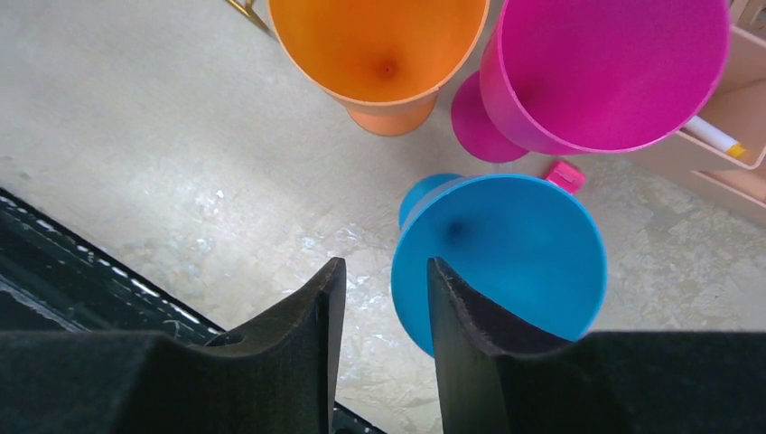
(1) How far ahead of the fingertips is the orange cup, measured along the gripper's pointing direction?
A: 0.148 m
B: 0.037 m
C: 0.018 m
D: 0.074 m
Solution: A
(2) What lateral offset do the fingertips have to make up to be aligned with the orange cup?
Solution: 0.005 m left.
